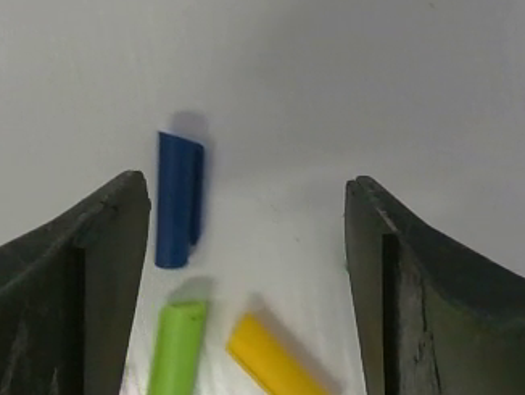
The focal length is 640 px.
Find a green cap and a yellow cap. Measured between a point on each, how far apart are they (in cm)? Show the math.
Green cap: pixel (174, 368), depth: about 19.5 cm
Yellow cap: pixel (282, 371), depth: about 19.2 cm
Gap in the image plane: about 3.3 cm
Depth gap = 19.5 - 19.2 = 0.3 cm
Straight-line distance = sqrt(gap in the image plane^2 + depth gap^2) = sqrt(3.3^2 + 0.3^2) = 3.3 cm
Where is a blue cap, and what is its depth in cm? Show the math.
Pixel: (179, 195)
Opposite edges: (176, 269), (182, 138)
Size in pixels = sqrt((182 - 176)^2 + (269 - 138)^2) = 131 px
True size: about 4.1 cm
Depth = focal length * true size / size in pixels = 640 * 4.1 / 131 = 20.0 cm
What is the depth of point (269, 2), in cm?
20.0
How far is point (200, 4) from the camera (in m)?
0.202
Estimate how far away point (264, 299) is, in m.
0.200
